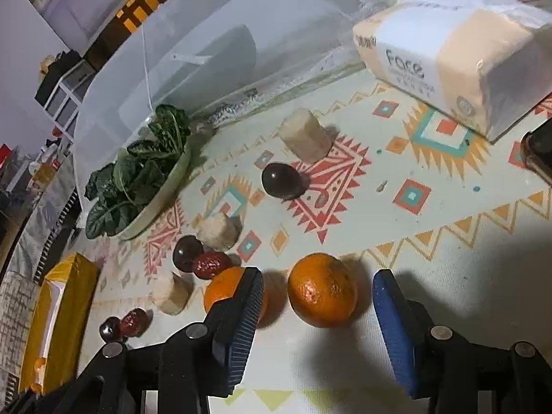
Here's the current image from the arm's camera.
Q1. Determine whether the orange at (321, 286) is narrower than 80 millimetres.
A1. yes

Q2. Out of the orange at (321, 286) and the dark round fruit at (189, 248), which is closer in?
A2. The orange is closer.

